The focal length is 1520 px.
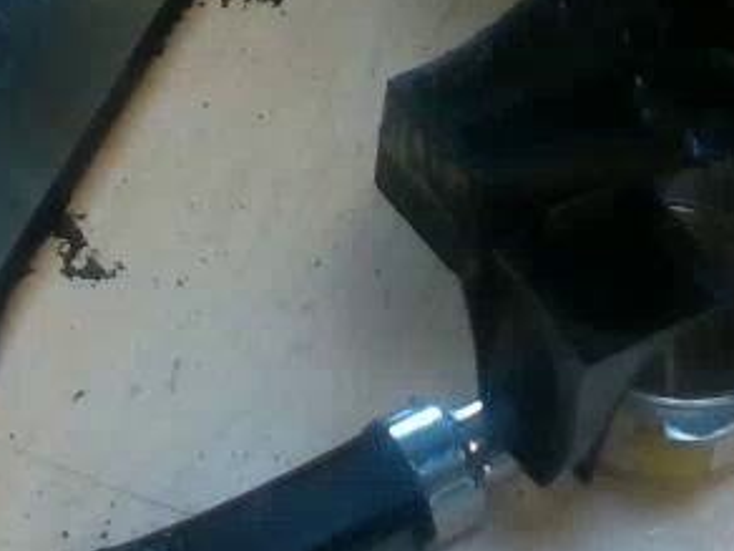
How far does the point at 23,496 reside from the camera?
315 millimetres

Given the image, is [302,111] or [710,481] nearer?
[710,481]

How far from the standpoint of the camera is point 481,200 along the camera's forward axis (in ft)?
0.715

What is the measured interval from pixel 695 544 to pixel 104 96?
153mm

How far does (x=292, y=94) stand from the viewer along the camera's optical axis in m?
0.348

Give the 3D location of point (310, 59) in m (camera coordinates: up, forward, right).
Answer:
(0.049, 0.352, -0.013)

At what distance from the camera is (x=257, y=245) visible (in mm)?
333

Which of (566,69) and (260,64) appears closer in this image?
(566,69)

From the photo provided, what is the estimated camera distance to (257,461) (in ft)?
1.025

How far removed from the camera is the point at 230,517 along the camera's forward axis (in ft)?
0.923

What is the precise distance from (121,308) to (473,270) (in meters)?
0.118

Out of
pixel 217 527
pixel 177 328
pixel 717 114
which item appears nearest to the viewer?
pixel 717 114

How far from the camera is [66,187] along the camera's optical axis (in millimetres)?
344

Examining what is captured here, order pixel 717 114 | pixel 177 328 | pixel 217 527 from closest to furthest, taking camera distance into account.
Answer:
pixel 717 114 → pixel 217 527 → pixel 177 328

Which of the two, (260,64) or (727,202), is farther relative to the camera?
(260,64)

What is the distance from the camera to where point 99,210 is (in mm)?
341

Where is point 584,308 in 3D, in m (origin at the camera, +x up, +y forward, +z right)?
(-0.005, 0.224, 0.032)

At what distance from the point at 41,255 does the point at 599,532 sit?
13.4 centimetres

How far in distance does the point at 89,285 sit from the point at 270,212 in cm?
4.1

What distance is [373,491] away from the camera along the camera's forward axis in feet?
0.922

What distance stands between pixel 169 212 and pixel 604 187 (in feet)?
0.457

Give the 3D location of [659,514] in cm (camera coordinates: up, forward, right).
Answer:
(-4.7, 29.7, 5.8)
